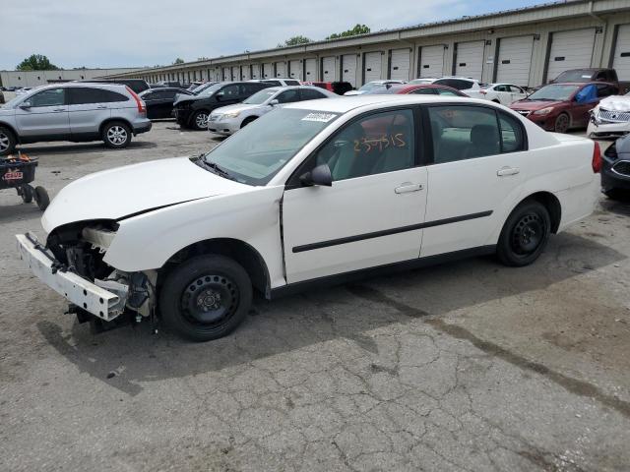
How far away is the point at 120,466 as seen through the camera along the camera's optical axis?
2439mm

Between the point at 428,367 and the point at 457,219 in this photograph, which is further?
the point at 457,219

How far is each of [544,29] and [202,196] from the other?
2544 centimetres

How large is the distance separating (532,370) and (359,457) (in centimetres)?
142

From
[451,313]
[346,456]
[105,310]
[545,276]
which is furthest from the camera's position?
[545,276]

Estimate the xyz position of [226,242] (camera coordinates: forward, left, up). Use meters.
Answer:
(3.51, 0.62, -0.04)

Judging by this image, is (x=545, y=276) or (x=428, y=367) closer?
(x=428, y=367)

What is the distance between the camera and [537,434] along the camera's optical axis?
2660 mm

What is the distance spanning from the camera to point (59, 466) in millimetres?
2432

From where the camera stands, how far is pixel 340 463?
8.03 feet

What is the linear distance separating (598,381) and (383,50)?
33.4 metres

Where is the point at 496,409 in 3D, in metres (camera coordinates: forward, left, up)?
(2.85, -1.03, -0.99)

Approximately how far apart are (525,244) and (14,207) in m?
7.13

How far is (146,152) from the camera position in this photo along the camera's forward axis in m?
13.0

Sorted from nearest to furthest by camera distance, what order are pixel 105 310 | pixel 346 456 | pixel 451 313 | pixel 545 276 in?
pixel 346 456 → pixel 105 310 → pixel 451 313 → pixel 545 276

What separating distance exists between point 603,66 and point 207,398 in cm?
2429

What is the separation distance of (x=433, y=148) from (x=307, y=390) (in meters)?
2.23

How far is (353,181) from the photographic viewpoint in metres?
3.76

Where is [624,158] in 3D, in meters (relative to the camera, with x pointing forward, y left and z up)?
(6.75, -4.16, 1.04)

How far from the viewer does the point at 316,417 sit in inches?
110

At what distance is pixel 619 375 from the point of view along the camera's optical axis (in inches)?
126

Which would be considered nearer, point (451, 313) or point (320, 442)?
point (320, 442)

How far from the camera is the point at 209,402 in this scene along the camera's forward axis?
2922mm
